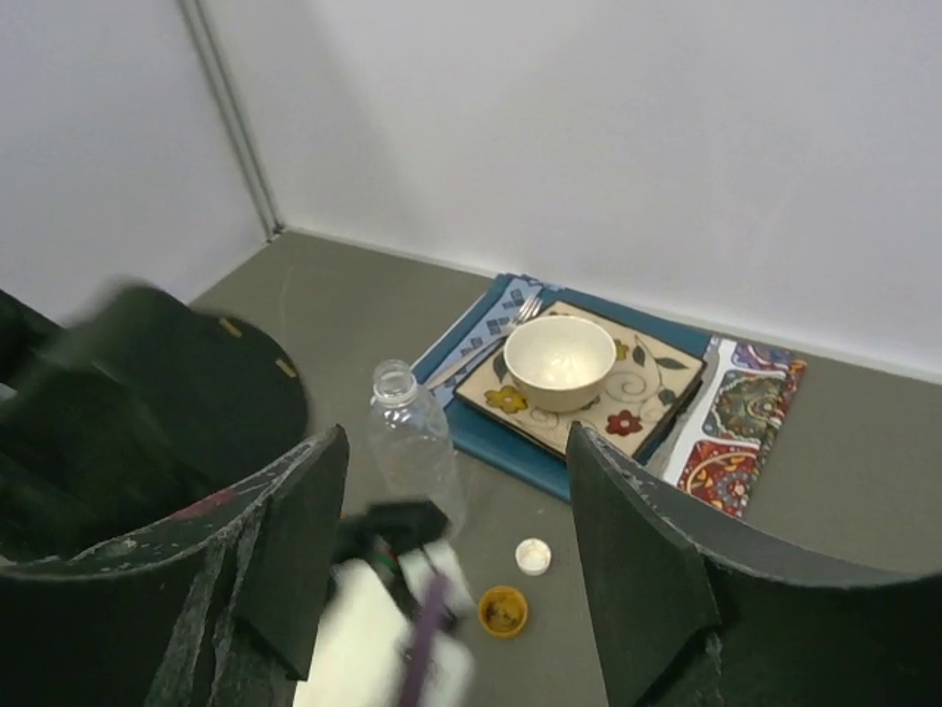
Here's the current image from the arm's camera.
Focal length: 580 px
Moving forward 6.9 inches, would the gripper's fingertips go farther than the white cap at (535, 556)? Answer yes or no. -> Yes
Is the gripper to the left or right of the bottle in the image? -> Right
Which direction should the gripper move sideways to give the white cap at (535, 556) a wide berth? -> Left
Which way, up or down in the image, would the bottle have to slide to end up at the white cap at (535, 556)? -> Down
